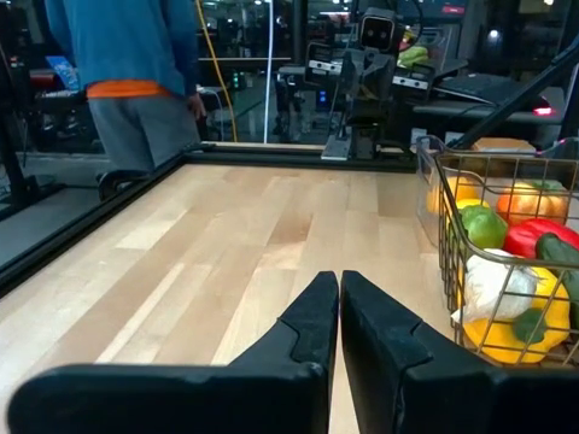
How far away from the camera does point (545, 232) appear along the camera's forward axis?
34.1cm

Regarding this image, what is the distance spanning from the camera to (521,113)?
0.87m

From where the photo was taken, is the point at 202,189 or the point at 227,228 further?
the point at 202,189

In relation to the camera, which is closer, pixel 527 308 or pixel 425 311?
pixel 527 308

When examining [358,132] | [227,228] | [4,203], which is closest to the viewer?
[227,228]

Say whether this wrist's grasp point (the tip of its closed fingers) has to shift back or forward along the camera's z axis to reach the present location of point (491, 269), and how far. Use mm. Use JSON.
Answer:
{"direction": "forward", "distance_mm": 158}

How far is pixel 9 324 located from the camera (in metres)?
0.35

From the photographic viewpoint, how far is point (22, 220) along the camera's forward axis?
7.798ft

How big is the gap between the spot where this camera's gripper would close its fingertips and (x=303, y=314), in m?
0.03

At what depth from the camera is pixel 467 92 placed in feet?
3.37

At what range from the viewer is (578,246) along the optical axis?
320 millimetres

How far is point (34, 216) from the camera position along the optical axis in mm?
2426

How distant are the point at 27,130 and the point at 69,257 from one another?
3.23m

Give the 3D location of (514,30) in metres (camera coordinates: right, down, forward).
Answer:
(1.825, -1.512, 3.087)

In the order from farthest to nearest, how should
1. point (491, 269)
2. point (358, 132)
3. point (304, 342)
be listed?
point (358, 132)
point (491, 269)
point (304, 342)

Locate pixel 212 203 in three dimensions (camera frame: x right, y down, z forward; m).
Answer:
(-0.116, -0.021, 0.599)

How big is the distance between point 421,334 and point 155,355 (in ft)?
0.93

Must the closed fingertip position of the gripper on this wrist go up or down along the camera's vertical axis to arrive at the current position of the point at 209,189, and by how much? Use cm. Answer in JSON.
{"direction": "up", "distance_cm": 6.5}

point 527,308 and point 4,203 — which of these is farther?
point 4,203

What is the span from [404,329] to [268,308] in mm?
300

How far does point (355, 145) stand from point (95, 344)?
556 mm

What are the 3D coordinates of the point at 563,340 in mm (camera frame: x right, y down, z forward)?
(209, 94, 286)

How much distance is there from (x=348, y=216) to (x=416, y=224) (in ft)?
0.31

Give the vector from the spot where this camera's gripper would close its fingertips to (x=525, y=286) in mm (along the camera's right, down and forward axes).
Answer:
(149, 28, 152)

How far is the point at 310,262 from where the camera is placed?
0.43 meters

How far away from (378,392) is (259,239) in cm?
42.7

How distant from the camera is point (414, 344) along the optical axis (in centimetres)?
6.4
